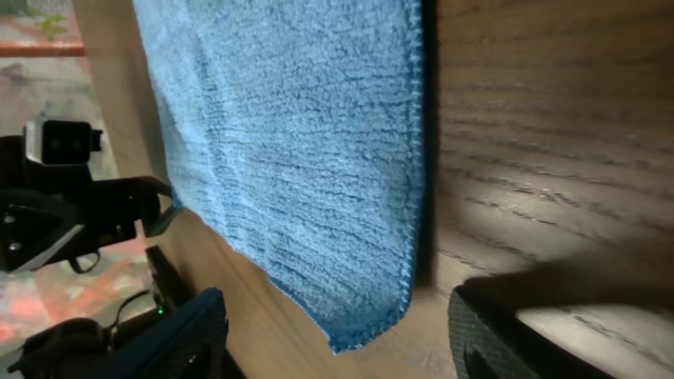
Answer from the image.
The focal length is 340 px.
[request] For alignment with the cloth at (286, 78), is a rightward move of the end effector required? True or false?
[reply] false
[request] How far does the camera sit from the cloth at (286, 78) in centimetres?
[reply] about 12.8 cm
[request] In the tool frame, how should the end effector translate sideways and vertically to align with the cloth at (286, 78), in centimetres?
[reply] left by 1.8 cm / up by 5.5 cm
